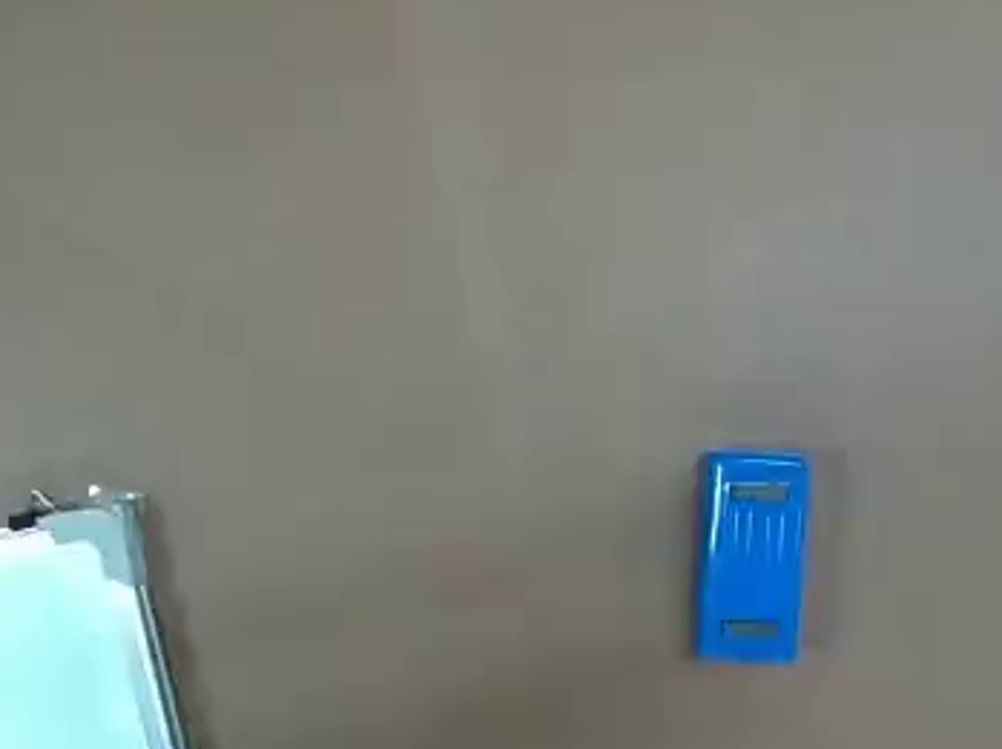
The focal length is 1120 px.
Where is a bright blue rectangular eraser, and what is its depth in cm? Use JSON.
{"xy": [756, 492], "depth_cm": 56.3}
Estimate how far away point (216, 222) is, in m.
0.597
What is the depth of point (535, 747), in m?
0.615
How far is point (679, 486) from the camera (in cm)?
60.3
